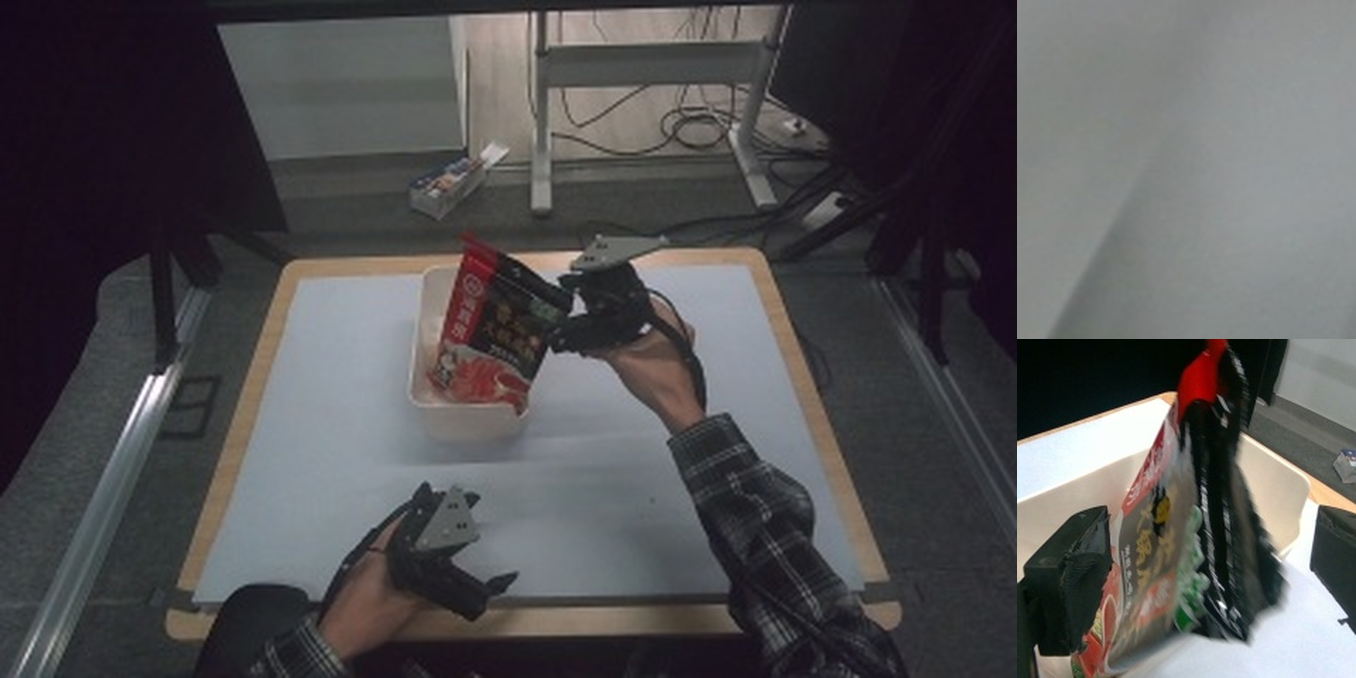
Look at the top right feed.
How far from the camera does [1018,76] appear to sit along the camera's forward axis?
15.3cm

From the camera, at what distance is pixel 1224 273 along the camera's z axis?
4.88 inches

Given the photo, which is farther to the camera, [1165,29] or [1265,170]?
[1165,29]

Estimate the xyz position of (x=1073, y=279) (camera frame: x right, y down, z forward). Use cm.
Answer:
(-2.3, 2.2, 12.7)

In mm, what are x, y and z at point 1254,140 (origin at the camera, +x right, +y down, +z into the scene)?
(16, -7, 137)

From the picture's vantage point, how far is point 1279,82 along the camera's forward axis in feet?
0.472

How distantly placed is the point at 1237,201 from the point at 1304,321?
29mm

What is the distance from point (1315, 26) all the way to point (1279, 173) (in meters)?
0.043

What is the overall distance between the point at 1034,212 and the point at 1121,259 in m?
0.023

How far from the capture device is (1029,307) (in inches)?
4.95

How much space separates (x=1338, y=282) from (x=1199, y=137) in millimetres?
45

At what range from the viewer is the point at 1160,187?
0.135 m

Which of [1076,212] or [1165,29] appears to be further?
[1165,29]

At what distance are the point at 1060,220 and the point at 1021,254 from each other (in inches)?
0.41

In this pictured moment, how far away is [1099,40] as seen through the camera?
6.14 inches

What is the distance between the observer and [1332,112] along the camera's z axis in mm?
138

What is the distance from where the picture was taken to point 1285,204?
0.129 metres

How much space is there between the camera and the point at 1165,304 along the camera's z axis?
123mm

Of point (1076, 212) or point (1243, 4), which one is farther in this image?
point (1243, 4)

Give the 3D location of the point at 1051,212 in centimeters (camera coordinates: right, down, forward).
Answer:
(-2.9, 0.9, 13.5)

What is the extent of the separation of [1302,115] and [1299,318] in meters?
0.047
